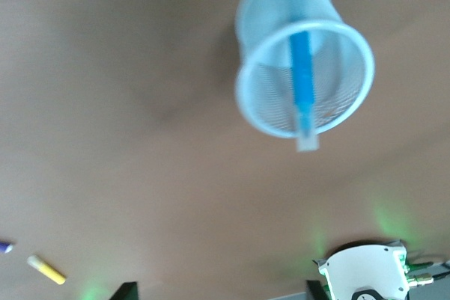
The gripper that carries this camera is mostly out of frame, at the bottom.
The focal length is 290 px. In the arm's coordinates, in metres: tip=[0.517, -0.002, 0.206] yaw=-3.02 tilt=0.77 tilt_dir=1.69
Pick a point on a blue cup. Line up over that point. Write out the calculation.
Blue cup: pixel (335, 75)
Where the gripper would land: (229, 81)
Offset right in the image ~ 0.086 m
Offset up in the image ~ 0.040 m
Image right, in the arm's axes = (cos(yaw), sin(yaw)) = (cos(-3.02), sin(-3.02)) = (-0.993, -0.121)
Image up, in the arm's axes = (-sin(yaw), cos(yaw)) = (0.121, -0.993)
Move = offset right * image right + offset up * image up = 0.086 * (-0.993, -0.121) + 0.040 * (0.121, -0.993) = (-0.081, -0.050) m
Target = tip + move = (0.517, -0.002) + (-0.081, -0.050) = (0.436, -0.052) m
Distance to move = sqrt((-0.081)**2 + (-0.050)**2) = 0.095 m
Lined up already (within 0.02 m)? 0.095 >= 0.02, so no
